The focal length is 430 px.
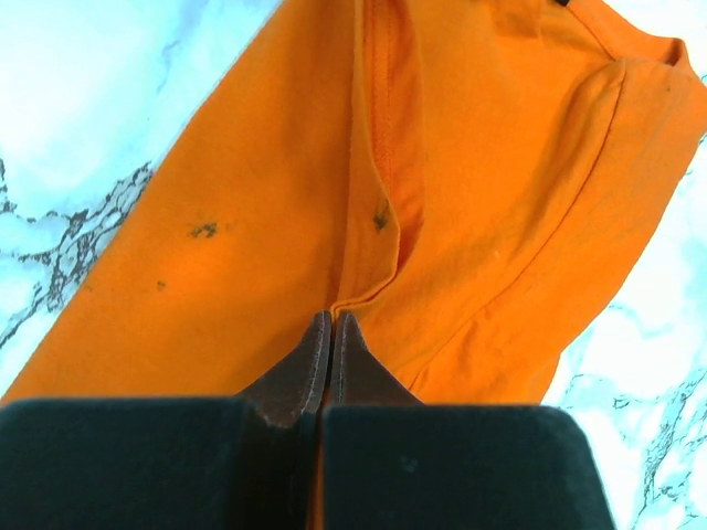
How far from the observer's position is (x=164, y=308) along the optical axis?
163mm

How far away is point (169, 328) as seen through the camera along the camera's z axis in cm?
16.4

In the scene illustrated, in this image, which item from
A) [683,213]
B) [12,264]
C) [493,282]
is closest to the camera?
[12,264]

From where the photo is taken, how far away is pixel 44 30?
15.3 cm

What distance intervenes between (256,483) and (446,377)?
156mm

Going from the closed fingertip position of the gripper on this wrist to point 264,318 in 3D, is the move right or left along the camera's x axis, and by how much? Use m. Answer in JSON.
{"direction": "left", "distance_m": 0.030}

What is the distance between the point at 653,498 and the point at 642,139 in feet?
0.689

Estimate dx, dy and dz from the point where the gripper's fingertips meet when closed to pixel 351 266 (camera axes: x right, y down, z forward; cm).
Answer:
(0.5, -2.0, 2.0)

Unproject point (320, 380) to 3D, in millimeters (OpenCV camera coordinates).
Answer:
(-7, 23, 90)

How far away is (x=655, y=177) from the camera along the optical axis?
0.702 feet

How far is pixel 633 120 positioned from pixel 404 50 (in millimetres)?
120

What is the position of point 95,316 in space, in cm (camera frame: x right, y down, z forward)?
(-9.5, 1.7, 15.6)

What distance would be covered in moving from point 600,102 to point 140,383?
0.775ft

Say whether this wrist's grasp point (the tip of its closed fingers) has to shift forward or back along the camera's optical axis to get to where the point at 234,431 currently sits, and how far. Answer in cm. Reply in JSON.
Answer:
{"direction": "back", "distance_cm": 11.2}

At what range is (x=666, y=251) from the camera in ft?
0.812

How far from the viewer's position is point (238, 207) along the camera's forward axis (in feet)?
0.555

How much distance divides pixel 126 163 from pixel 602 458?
0.282 metres

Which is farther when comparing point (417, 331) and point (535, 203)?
point (535, 203)

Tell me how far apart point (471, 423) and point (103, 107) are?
180mm

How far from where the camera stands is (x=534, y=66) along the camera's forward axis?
0.678 ft

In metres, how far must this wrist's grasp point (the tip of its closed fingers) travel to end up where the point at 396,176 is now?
0.063

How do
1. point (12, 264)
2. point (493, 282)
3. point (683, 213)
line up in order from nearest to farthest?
point (12, 264) < point (493, 282) < point (683, 213)

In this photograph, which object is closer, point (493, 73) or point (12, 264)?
point (12, 264)

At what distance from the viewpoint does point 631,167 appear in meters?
0.207

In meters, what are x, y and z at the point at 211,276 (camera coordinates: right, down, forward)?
(-0.056, 0.002, 0.168)

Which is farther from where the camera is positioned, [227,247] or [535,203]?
[535,203]

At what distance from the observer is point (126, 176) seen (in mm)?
163
